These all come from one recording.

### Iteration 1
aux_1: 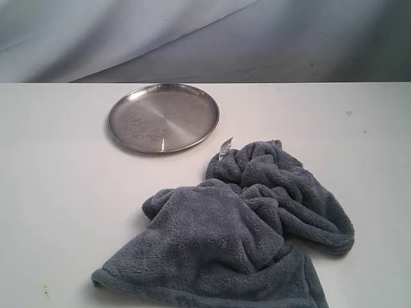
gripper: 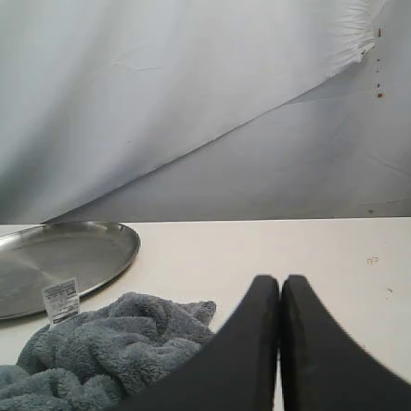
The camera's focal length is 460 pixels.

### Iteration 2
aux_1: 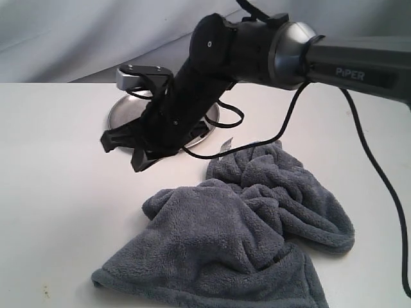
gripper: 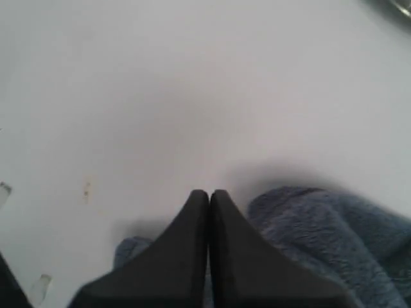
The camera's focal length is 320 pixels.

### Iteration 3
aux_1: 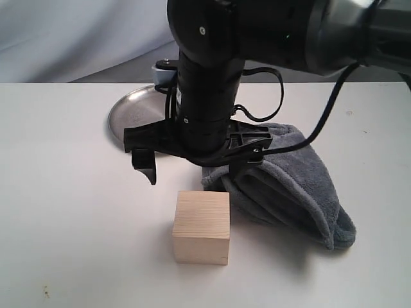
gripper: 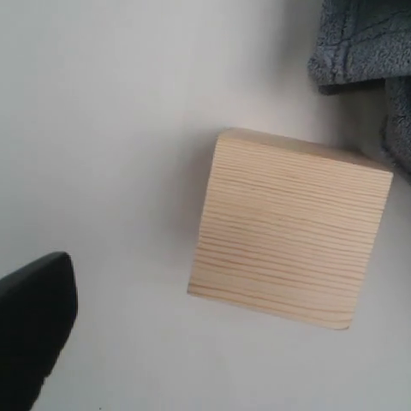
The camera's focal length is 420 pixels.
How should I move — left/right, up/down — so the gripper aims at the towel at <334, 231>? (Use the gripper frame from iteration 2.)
0.069 meters right, 0.032 meters down

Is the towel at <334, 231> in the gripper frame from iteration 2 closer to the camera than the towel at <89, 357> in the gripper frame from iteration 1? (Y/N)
Y

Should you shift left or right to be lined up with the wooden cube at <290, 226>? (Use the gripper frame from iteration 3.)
right

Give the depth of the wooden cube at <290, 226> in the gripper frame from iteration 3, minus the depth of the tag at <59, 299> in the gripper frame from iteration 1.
-0.244 meters

